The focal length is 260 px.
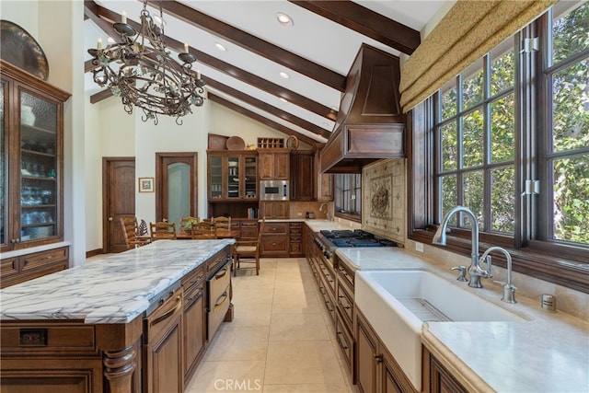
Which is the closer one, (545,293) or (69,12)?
(545,293)

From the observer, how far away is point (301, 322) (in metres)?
2.76

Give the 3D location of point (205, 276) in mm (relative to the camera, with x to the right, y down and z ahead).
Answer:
(-705, 636, 2031)

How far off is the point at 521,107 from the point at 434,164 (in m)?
0.92

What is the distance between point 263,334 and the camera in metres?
2.51

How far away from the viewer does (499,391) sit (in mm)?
567

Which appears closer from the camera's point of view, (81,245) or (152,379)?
(152,379)

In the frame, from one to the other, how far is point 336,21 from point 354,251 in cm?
191

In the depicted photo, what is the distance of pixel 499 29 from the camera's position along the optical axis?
1176 millimetres

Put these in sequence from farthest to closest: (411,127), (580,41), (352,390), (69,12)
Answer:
(69,12) > (411,127) > (352,390) > (580,41)

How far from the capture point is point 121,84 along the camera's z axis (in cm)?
243

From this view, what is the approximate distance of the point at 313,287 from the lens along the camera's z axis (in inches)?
152

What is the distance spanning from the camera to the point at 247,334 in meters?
2.51

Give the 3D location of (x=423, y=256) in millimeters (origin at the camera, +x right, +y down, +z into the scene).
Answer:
(1023, 473, 2023)

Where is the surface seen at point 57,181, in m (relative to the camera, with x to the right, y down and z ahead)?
(-2.47, -0.15, 2.67)

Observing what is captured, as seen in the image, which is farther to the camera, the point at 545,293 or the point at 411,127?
the point at 411,127

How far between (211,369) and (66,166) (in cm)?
255

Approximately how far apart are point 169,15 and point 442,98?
11.4ft

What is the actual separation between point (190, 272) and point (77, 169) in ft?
7.07

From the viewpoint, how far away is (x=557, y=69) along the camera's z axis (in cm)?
116

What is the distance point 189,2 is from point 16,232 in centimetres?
290

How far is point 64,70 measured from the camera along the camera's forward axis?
2752 mm

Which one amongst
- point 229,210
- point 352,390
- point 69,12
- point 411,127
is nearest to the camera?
point 352,390
